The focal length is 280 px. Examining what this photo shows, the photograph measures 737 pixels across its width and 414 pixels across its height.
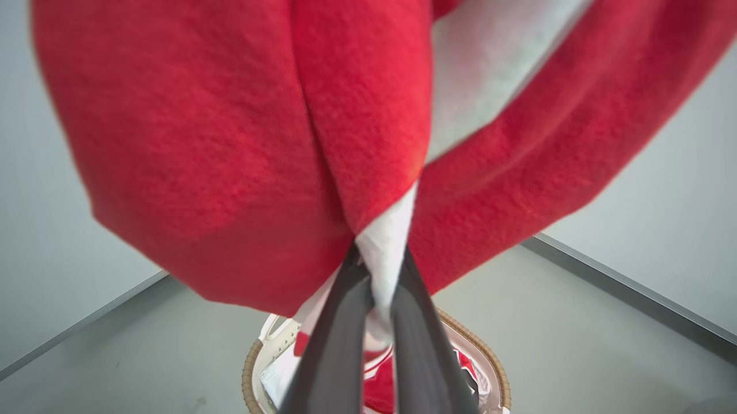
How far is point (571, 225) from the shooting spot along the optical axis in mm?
535

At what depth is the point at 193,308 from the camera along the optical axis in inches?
21.73

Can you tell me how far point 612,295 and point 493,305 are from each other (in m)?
0.24

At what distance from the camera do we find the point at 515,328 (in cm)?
53.4

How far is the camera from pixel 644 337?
521 millimetres

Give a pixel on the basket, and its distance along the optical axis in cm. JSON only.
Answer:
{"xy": [490, 359], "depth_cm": 34.8}

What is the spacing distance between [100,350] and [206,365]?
0.682ft

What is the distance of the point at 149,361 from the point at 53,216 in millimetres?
287

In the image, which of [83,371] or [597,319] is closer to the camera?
[83,371]

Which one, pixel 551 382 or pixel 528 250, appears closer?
pixel 551 382

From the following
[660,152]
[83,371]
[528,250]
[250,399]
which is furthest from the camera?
[528,250]

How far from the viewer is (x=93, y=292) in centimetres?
44.9

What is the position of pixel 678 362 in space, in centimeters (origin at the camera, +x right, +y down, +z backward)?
(57.2, 28.8, -48.5)

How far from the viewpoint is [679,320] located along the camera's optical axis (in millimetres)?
481

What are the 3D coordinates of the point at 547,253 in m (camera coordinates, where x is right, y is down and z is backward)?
(0.384, 0.100, -0.597)

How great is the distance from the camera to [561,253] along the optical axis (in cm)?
57.6

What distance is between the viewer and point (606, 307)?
0.57 meters

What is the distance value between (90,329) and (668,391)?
105.2 cm
